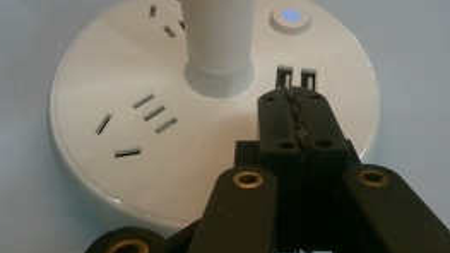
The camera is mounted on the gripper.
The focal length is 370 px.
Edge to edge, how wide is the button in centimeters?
It measures about 1.6cm.
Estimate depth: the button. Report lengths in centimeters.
It's 14.5cm away.
